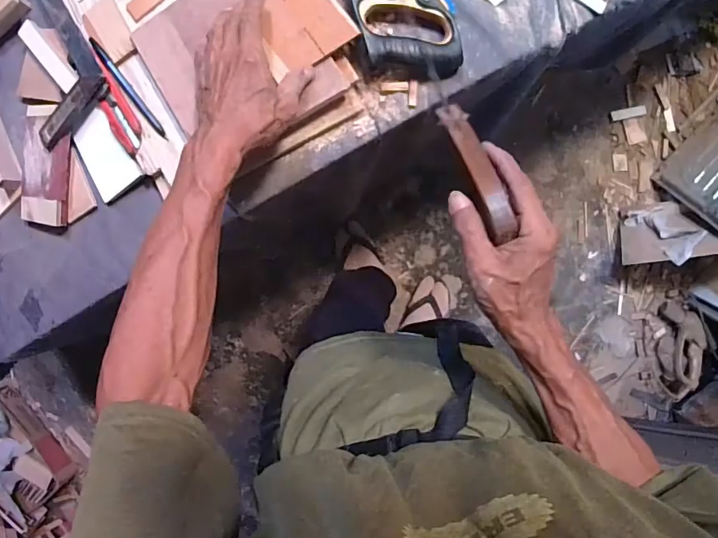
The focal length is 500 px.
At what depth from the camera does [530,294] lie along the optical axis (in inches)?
14.29

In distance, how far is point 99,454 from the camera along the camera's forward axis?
0.26 meters

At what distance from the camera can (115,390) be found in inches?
11.96

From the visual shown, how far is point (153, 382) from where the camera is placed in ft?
1.03

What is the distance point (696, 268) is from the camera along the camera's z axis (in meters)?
1.20

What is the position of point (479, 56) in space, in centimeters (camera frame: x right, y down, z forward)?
(13.1, -22.5, 49.0)

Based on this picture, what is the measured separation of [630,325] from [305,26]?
1295mm

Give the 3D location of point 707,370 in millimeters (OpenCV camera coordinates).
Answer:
(1216, 397, 1417)

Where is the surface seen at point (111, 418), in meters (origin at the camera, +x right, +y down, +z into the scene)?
(-0.158, 0.102, 0.287)

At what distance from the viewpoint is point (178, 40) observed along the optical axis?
1.489 feet

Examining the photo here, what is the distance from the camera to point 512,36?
48.5 cm

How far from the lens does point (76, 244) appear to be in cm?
52.9

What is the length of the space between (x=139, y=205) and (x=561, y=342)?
451mm

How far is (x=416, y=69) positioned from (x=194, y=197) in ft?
0.89

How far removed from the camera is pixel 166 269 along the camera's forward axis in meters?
0.34
